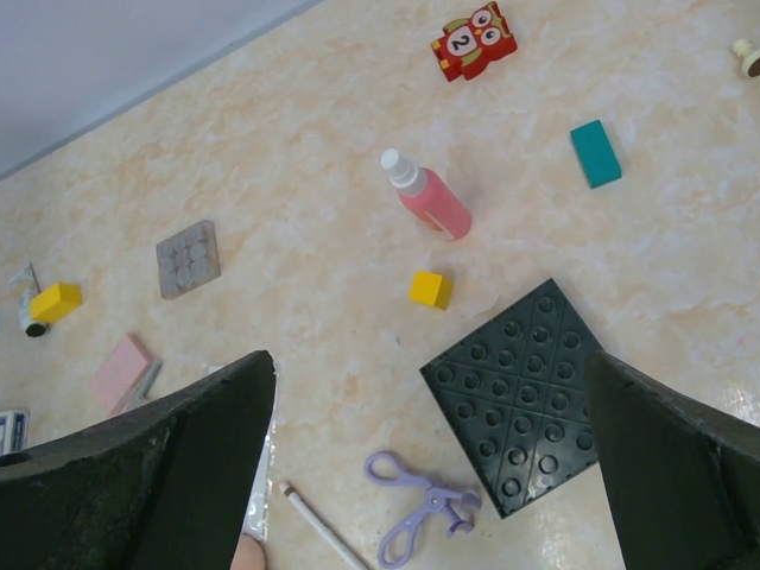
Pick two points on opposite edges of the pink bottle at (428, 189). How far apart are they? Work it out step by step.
Actual size: about 3.1 cm
Edges: (409, 209), (440, 178)
Size in the image = sqrt((440 - 409)^2 + (209 - 178)^2) = 44 px
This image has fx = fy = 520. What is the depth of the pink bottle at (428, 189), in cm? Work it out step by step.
Depth = focal length * actual size / size in the image = 520 * 3.1 / 44 = 36.6 cm
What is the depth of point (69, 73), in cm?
62.6
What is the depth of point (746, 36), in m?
0.395
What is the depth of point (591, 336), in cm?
37.2
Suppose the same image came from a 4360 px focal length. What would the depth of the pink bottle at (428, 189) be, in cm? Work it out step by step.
Depth = focal length * actual size / size in the image = 4360 * 3.1 / 44 = 307.2 cm
